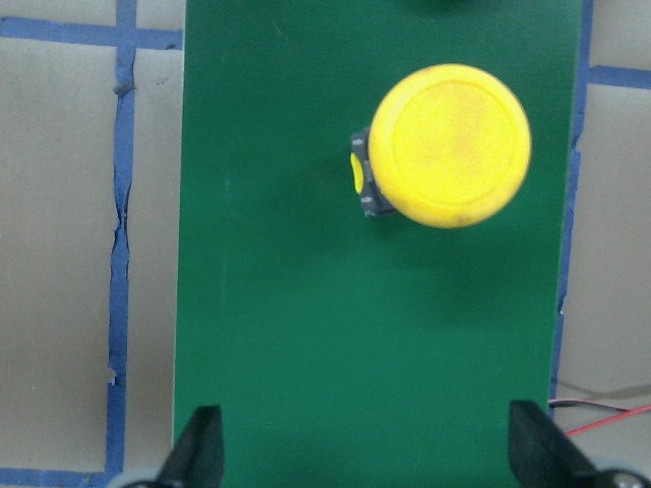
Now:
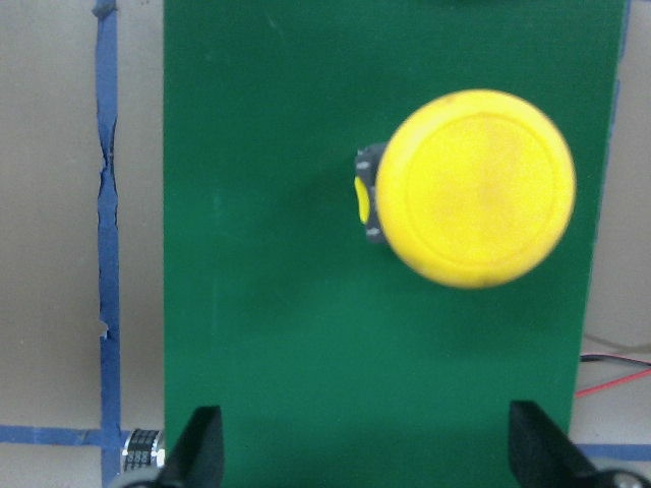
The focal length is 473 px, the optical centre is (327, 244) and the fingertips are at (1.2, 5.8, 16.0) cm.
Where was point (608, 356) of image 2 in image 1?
[582, 402]
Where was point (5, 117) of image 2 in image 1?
[29, 180]
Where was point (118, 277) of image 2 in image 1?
[127, 326]
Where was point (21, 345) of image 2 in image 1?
[31, 390]
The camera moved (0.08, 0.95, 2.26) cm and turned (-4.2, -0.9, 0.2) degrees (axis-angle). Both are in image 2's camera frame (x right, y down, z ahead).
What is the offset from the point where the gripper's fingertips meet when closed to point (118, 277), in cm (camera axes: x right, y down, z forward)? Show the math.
In image 1: (127, 326)
Lens distortion: small
Corrected for the turn = (127, 326) rotated by (4.2, 0.9, -0.2) degrees = (138, 291)
Shift in x = 138 - 118 = 20 px
Pixels from centre = 138 - 327 = -189 px
Depth = (focal length * move right - pixels from centre * move ahead) / shift = (473 * 0.08 - (-189) * 2.26) / 20 = (37.84 - (-427.14)) / 20 = 464.98 / 20 = 23.2 cm
Right of the camera = (x - centre x) * depth / focal length = (118 - 327) * 23.2 / 473 = -10.3 cm
Down from the camera = (y - centre y) * depth / focal length = (277 - 244) * 23.2 / 473 = 1.6 cm
From the fingertips = (right, down, depth) - fingertips = (-10.3, 1.6, 23.2) - (1.2, 5.8, 16.0) = (-11.5, -4.2, 7.2) cm
Would closing now pinch that exact spot? no
